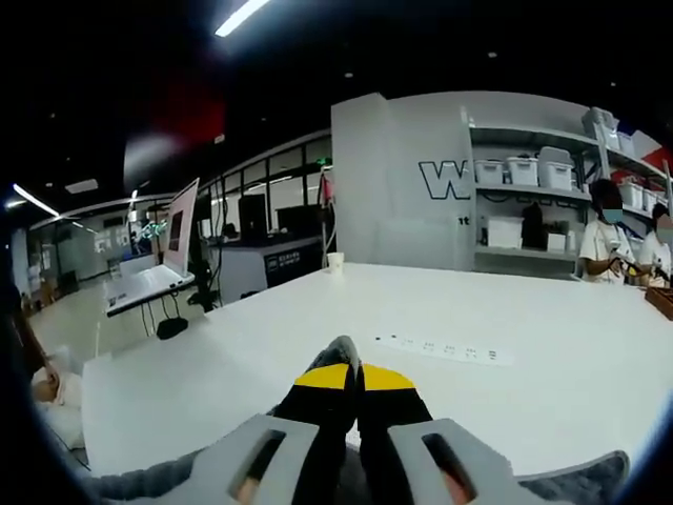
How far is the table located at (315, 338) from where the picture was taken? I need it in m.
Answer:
0.43m.
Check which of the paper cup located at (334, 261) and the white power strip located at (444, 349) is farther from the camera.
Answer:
The paper cup.
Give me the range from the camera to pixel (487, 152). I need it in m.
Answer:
1.83m.
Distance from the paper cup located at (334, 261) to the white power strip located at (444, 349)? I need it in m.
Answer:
0.62m.
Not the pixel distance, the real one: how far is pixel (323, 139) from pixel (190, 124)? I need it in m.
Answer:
3.55m.
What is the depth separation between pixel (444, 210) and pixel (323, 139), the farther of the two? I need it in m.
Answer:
1.07m.
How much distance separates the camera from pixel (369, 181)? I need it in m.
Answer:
2.47m.
